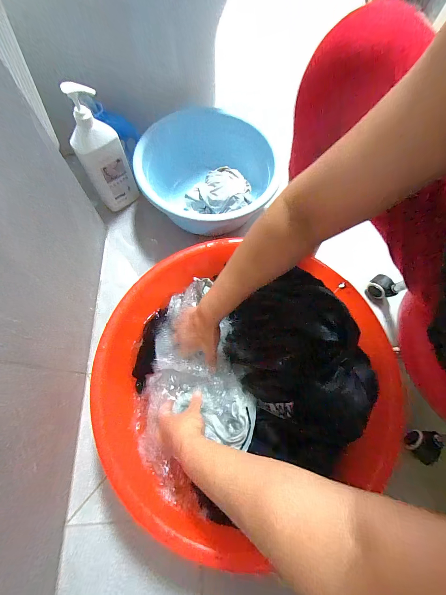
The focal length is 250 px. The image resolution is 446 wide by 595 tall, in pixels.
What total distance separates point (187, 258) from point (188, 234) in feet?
0.73

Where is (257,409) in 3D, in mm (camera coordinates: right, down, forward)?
(60, 194, 439)

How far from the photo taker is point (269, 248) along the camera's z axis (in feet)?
1.11

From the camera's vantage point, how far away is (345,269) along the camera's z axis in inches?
27.81

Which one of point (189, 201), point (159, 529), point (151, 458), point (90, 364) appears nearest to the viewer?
point (159, 529)

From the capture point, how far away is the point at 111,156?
0.60 metres

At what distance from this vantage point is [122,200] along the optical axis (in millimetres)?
697

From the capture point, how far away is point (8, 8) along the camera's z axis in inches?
19.51

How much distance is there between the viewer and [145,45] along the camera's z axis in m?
0.66

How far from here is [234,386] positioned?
0.47 metres

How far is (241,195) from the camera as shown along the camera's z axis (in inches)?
23.97

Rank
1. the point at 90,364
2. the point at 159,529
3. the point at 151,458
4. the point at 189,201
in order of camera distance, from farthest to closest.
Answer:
the point at 189,201 → the point at 90,364 → the point at 151,458 → the point at 159,529

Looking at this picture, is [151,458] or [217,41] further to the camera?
[217,41]

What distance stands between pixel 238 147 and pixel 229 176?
0.348ft

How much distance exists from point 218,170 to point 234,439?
652mm

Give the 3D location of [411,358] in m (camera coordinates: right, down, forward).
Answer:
(0.312, 0.102, 0.420)

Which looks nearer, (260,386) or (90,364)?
(260,386)

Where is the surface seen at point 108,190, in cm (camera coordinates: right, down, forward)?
(-30.0, -28.1, 66.2)

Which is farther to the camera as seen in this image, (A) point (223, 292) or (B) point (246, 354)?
(B) point (246, 354)

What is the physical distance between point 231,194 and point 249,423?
0.49 metres

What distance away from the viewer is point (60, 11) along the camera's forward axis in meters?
0.52

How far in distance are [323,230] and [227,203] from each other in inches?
13.91

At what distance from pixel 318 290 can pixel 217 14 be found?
2.416 ft
